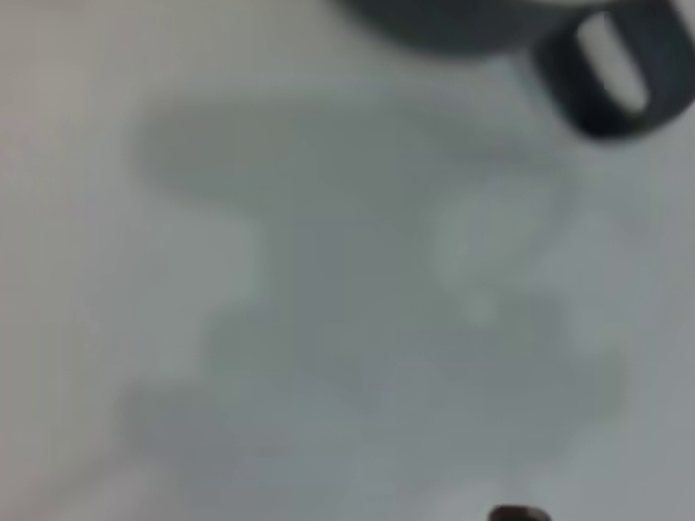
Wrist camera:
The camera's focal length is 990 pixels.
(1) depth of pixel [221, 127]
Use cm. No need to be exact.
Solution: around 29 cm
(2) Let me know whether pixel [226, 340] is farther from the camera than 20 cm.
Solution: yes
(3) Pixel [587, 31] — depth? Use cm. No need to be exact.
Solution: around 30 cm
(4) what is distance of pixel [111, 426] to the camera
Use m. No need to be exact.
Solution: around 0.29 m
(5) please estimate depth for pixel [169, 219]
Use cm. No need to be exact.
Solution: around 29 cm
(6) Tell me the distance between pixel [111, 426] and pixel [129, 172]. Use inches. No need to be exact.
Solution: around 3 in
